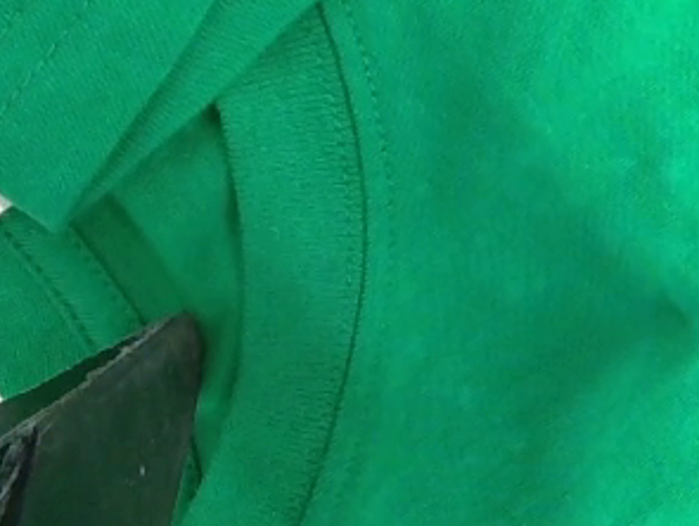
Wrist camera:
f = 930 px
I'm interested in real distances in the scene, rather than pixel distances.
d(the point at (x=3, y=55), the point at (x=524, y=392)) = 0.10 m.
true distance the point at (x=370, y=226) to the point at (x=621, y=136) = 0.04 m.
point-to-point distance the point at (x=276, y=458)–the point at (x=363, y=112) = 0.06 m.
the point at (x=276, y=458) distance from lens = 0.16 m.
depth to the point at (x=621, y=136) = 0.14 m.
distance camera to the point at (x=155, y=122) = 0.14 m.
